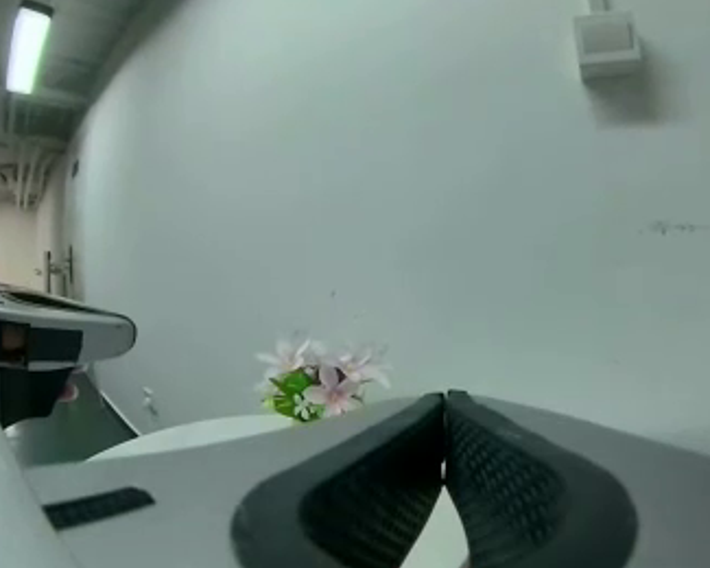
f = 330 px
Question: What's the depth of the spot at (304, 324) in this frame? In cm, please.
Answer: 71.7cm

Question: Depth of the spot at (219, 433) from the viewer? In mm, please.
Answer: 575mm

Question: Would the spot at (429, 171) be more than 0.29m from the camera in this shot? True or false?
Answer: true

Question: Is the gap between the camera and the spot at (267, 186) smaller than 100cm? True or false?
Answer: true

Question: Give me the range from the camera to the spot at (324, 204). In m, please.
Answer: 0.645m

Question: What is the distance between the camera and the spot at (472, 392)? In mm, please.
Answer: 498mm

